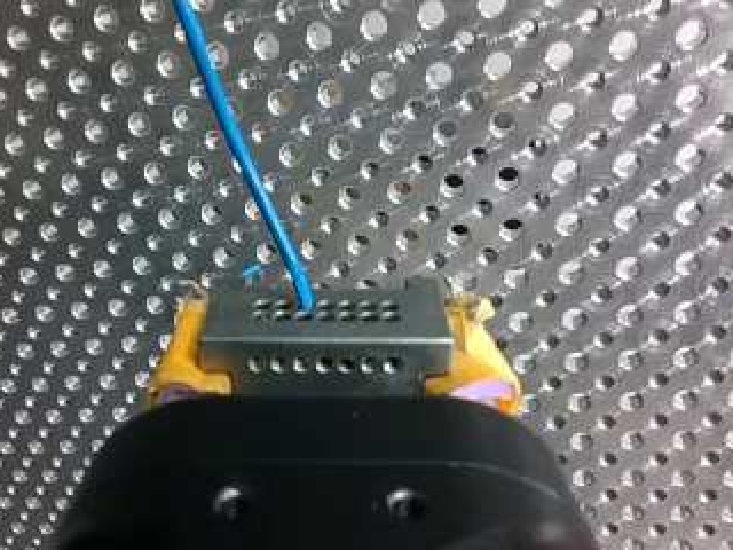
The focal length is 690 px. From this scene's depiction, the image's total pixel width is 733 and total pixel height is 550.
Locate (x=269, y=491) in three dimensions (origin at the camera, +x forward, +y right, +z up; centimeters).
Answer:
(7.5, -1.1, -2.4)

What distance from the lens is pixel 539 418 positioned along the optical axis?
1.002ft

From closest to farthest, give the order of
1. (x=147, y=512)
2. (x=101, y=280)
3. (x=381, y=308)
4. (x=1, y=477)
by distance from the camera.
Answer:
(x=147, y=512) < (x=381, y=308) < (x=101, y=280) < (x=1, y=477)

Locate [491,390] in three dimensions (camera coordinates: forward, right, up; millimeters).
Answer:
(115, 21, -19)

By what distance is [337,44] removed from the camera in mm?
251

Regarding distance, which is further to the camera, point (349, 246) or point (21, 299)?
point (21, 299)

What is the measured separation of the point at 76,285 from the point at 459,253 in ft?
0.58

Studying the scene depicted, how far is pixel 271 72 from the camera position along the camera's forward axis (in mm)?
260

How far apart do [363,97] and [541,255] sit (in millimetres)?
92

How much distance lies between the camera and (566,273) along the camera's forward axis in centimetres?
27.5

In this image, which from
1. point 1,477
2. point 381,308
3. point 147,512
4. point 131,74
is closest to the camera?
point 147,512

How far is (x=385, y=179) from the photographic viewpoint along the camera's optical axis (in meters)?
0.27

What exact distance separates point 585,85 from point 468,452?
19.2 centimetres

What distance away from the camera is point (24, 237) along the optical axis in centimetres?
31.1

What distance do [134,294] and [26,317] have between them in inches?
2.42

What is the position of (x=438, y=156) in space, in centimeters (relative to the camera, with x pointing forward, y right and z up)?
(26.5, 2.7, 4.5)

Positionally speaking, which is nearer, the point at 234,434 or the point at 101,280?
the point at 234,434

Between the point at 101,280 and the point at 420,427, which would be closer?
the point at 420,427

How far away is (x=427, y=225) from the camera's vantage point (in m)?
0.28

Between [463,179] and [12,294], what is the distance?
0.728 ft

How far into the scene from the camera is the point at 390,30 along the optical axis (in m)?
0.24

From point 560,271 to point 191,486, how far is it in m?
0.22

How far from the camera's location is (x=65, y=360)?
340 millimetres
